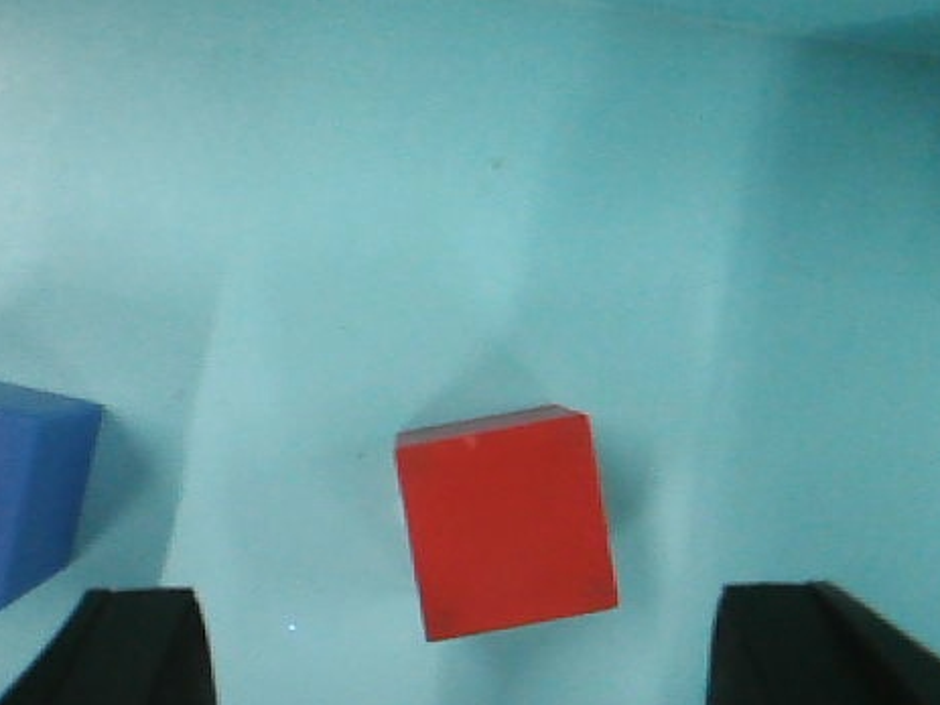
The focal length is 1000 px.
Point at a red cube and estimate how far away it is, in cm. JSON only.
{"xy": [504, 521], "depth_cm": 18.3}
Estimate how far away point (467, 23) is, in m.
0.214
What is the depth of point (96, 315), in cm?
21.1
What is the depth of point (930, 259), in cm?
22.0
